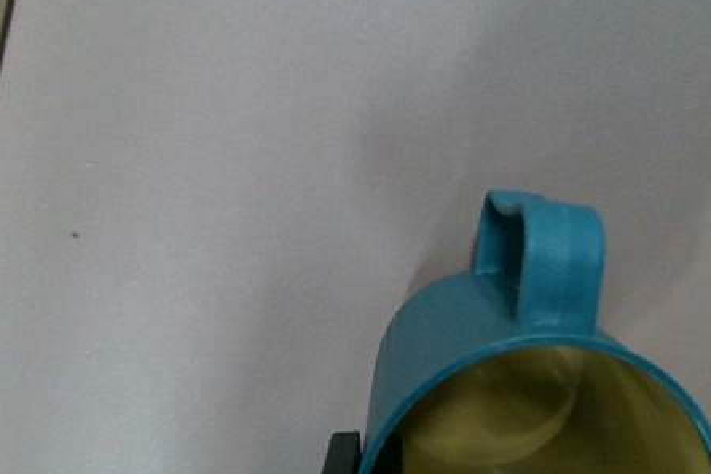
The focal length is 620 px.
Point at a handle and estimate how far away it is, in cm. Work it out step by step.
Location: (544, 244)
Endpoints: (529, 322), (550, 201)
Size in the image = sqrt((550 - 529)^2 + (322 - 201)^2) = 123 px
Actual size: about 2.6 cm
Depth = focal length * actual size / size in the image = 620 * 2.6 / 123 = 13.1 cm
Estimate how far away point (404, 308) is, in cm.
20.8
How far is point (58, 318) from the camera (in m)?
0.24
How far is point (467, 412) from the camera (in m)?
0.21
